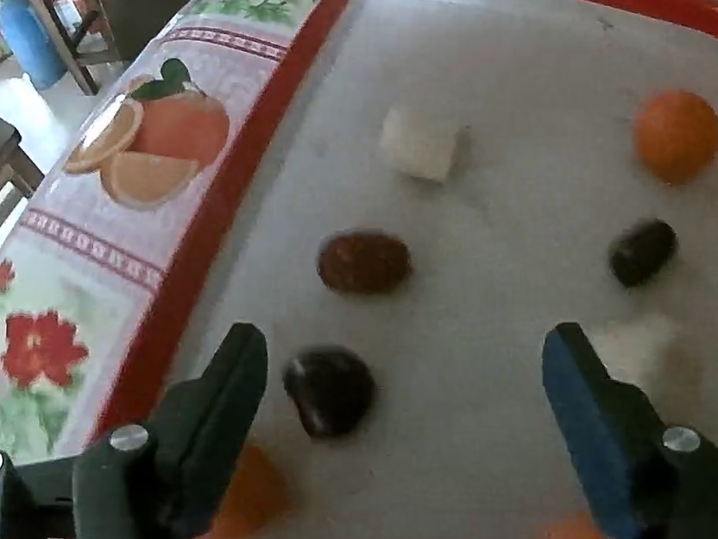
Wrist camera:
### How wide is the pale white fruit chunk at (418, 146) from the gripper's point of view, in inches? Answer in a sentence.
The span of the pale white fruit chunk at (418, 146) from edge to edge is 1 in.

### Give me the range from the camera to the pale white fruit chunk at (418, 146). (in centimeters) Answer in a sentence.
The estimated depth of the pale white fruit chunk at (418, 146) from the camera is 18 cm.

